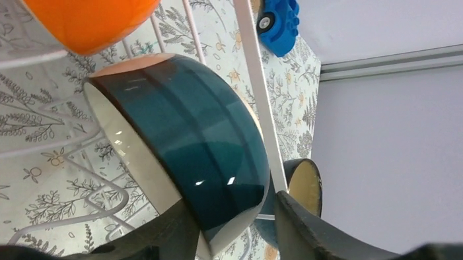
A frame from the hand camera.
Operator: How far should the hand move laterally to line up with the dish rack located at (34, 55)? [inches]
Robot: Left: 5.0 in
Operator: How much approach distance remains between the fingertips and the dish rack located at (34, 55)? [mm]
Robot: About 81 mm
